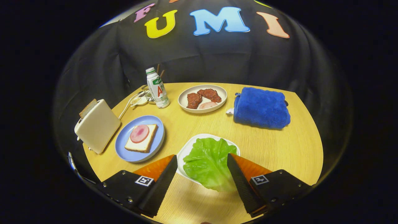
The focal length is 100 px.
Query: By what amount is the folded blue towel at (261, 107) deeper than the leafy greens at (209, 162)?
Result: 7.3 cm.
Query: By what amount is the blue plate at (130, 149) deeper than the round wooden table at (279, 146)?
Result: 3.0 cm.
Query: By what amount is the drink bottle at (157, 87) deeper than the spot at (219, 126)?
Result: 7.0 cm.
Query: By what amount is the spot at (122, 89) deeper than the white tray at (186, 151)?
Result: 56.3 cm.
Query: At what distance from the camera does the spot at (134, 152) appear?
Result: 22.6 cm.
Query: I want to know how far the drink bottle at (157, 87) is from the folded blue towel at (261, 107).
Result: 38.4 cm.
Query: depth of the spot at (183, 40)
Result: 48.0 cm.
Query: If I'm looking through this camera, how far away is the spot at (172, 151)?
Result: 24.4 cm.
